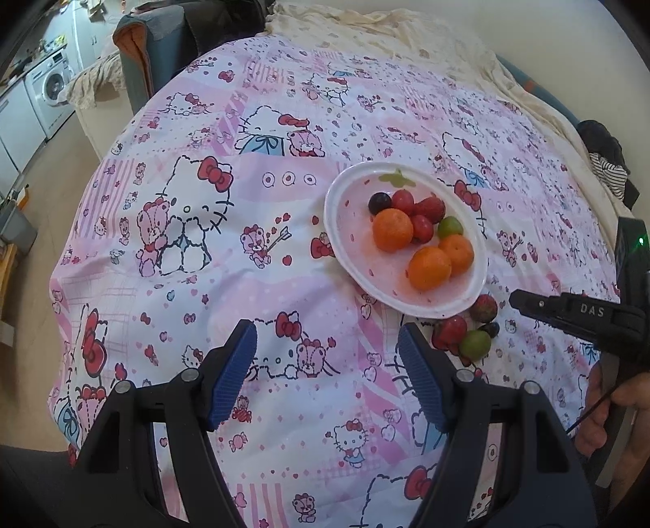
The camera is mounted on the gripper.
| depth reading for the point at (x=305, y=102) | 34.4 cm. |
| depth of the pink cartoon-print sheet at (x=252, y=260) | 21.7 cm. |
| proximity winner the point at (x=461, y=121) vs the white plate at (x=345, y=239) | The white plate at (x=345, y=239). |
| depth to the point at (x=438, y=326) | 21.0 cm. |
